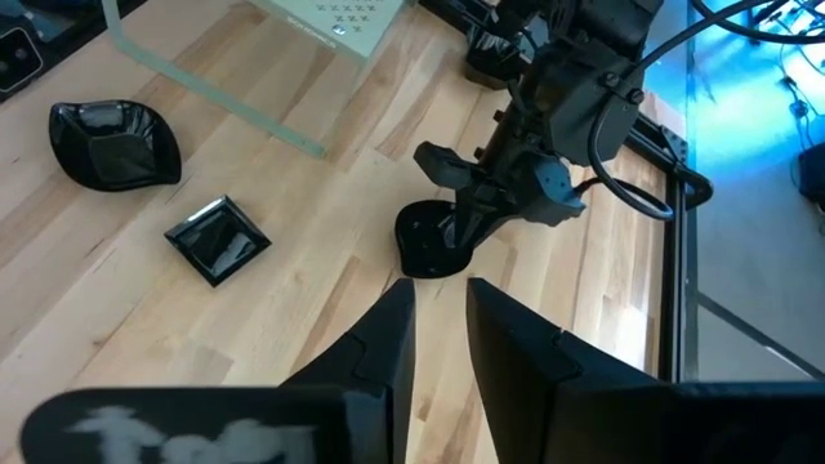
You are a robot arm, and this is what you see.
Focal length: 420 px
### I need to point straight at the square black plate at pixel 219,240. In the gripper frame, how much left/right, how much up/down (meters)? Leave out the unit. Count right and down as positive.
(-0.176, 0.080)

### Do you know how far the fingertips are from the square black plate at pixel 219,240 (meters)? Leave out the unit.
0.307

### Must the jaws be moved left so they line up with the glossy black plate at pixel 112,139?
yes

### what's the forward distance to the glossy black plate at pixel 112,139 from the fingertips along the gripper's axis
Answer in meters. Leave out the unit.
0.256

